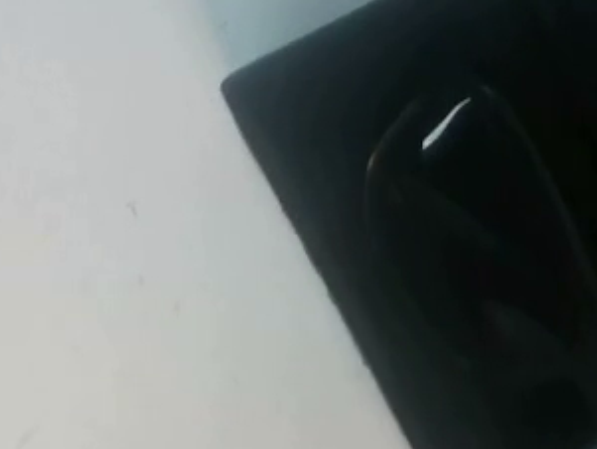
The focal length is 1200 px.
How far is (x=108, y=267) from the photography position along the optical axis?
28.9cm

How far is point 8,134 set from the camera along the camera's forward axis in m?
0.299

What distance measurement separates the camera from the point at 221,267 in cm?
28.2

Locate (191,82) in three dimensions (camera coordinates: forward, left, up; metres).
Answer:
(0.291, 0.025, 0.033)

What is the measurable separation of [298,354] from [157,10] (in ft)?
0.292

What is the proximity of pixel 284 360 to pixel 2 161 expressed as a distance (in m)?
0.084

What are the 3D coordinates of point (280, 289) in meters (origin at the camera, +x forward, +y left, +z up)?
(0.278, 0.004, -0.015)

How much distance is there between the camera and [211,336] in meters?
0.279

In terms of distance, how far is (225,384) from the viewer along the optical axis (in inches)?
10.87

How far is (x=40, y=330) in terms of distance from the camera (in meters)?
0.290

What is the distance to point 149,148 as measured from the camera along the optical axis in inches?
11.46

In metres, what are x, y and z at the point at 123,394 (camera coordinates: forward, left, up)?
(0.283, 0.041, -0.040)

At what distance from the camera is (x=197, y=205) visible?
286mm

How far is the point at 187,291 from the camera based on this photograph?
283 mm
